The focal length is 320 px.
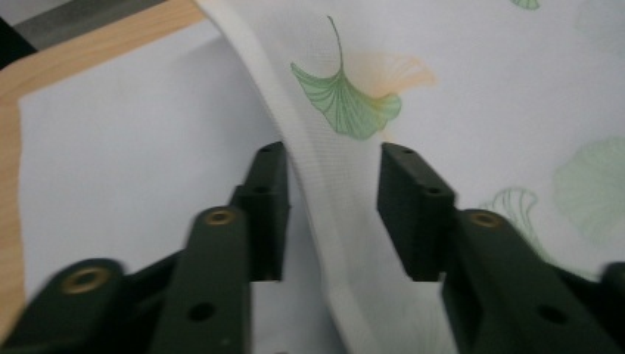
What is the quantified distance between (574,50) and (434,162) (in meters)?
0.09

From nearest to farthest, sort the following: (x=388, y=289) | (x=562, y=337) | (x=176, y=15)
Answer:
(x=562, y=337) < (x=388, y=289) < (x=176, y=15)

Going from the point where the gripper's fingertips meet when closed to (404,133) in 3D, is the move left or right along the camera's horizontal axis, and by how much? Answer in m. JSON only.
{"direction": "right", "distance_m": 0.032}

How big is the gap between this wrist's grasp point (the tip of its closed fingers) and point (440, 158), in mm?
47

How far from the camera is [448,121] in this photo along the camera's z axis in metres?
0.14

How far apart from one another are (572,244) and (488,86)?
7.2cm

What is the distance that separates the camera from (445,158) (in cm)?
12.4

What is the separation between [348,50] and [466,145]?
2.59 inches

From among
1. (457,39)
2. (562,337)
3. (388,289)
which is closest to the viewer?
(562,337)

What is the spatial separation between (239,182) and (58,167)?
8.7cm

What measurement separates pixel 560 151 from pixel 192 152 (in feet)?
0.50

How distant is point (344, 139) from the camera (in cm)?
11.9

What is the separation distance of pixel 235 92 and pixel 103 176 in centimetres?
7.0

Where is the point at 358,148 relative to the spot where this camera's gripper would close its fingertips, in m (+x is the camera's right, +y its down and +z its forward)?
(0.013, -0.006, 0.012)

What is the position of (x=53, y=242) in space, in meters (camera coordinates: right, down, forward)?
(-0.106, 0.027, 0.130)

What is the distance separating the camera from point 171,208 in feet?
0.43

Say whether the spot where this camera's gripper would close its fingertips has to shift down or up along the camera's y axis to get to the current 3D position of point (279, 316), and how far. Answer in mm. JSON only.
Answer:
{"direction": "down", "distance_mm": 53}

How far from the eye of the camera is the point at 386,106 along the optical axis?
13.4 cm

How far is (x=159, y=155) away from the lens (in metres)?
0.14

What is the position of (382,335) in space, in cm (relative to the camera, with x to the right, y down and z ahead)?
(2.0, 4.6, 9.2)

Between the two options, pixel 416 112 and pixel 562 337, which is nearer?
pixel 562 337

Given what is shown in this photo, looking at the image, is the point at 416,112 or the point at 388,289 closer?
the point at 388,289

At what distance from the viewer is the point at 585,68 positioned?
0.14 meters

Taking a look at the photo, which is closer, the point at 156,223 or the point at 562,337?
the point at 562,337

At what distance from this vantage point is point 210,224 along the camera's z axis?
0.07 metres

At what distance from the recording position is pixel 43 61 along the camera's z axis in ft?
0.58

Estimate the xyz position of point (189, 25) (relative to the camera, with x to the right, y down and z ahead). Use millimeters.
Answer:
(-69, -84, 177)
